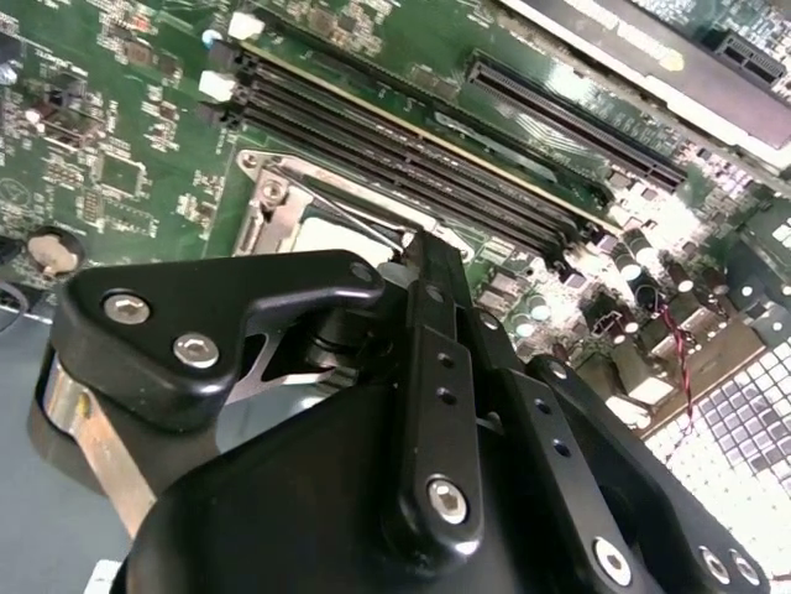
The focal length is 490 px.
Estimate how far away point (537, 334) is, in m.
0.24
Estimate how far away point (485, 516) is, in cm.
7.1
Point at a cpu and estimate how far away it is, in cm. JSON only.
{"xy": [331, 236], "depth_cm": 19.9}
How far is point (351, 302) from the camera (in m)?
0.10
